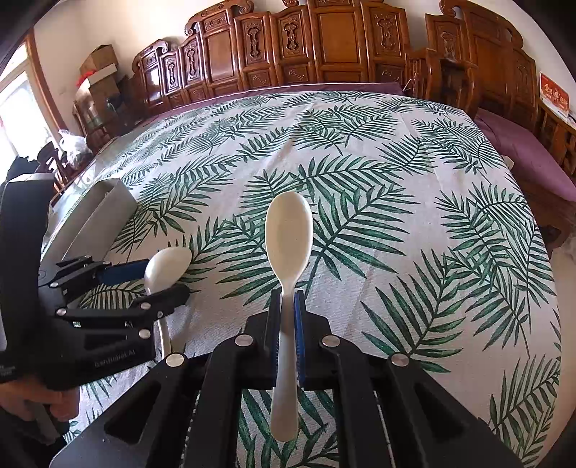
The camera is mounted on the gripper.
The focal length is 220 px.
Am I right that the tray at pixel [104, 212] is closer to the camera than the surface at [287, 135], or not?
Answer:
Yes
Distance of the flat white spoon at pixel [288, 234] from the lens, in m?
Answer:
0.145m from the camera.
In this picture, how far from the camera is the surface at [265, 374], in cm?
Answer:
It's about 6.6cm away.
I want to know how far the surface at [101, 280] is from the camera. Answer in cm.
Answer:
Somewhere near 13.9cm.
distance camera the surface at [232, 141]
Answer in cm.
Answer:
It's about 33.2cm away.
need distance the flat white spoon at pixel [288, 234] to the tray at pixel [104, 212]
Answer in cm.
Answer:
Approximately 25.3cm.
